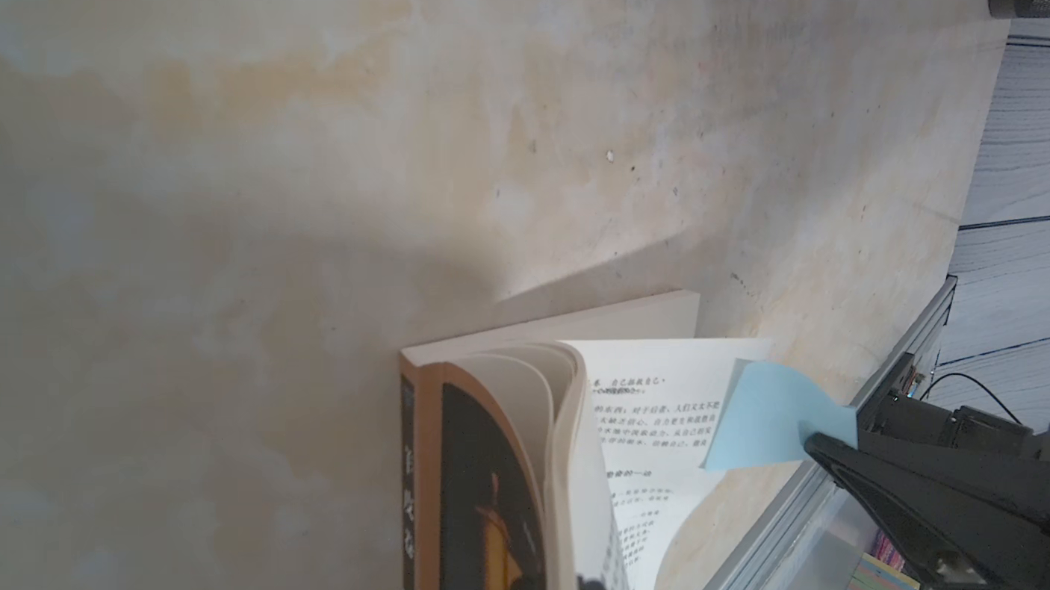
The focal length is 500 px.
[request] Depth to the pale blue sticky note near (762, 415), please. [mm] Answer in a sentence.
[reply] From where the picture was taken, the pale blue sticky note near (762, 415) is about 208 mm away.
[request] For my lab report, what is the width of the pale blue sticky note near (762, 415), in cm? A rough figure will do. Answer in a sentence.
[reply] To grasp the pale blue sticky note near (762, 415), the gripper must open about 4 cm.
